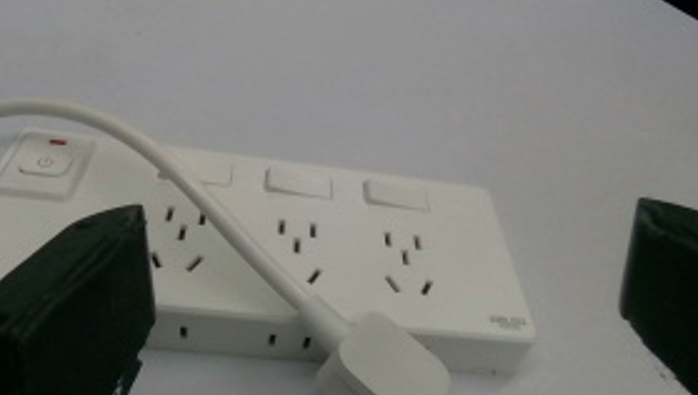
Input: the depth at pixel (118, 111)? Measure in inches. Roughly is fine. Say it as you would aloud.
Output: eleven inches
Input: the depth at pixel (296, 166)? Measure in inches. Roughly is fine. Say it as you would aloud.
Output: ten inches
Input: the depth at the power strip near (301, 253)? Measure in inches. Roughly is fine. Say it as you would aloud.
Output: eight inches
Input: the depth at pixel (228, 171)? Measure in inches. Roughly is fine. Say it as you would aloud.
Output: nine inches
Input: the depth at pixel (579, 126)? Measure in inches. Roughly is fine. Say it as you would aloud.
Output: fifteen inches
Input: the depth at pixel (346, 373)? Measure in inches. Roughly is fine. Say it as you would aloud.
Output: six inches
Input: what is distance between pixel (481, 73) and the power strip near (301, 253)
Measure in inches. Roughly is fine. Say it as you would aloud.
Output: ten inches
